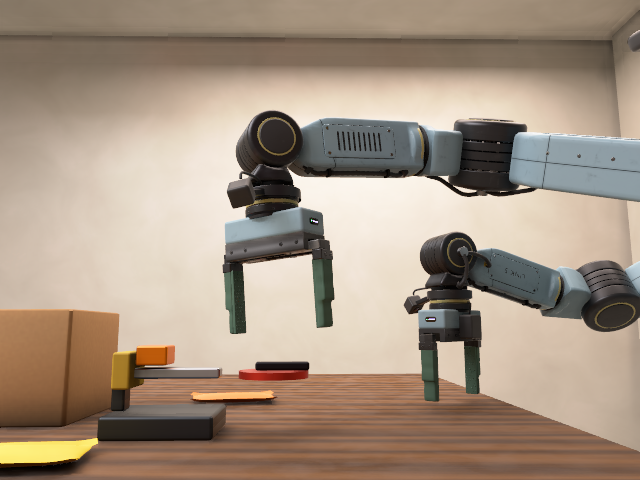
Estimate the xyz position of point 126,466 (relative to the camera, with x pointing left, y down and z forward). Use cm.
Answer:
(16.4, 19.2, 47.5)

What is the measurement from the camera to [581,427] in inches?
124.98

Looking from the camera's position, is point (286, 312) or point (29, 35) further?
point (29, 35)

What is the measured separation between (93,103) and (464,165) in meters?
3.193

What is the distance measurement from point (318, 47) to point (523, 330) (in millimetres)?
2115

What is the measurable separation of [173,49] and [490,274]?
310.9cm

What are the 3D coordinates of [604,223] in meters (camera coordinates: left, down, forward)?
(-1.709, -0.099, 3.365)

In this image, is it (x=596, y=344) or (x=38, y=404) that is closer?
(x=38, y=404)

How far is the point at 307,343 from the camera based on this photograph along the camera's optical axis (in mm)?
3215

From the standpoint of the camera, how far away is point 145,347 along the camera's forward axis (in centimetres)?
62.4

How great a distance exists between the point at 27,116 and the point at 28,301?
111.9 cm

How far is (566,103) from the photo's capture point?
3.480 meters

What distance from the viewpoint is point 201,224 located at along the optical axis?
10.862ft

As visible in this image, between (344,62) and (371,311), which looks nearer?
(371,311)

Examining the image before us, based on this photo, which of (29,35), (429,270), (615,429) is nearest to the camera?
(429,270)

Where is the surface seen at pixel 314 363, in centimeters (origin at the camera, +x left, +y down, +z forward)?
(3.1, 70.5, 319.8)

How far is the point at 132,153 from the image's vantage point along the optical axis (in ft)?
11.055

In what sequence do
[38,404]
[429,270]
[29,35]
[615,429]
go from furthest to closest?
[29,35]
[615,429]
[429,270]
[38,404]

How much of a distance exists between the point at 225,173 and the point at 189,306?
815 mm

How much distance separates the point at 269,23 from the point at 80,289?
1.918m

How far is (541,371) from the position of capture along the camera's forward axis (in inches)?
126.73

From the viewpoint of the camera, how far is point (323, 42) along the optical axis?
3.509 metres

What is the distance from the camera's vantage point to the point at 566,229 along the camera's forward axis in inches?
132.04
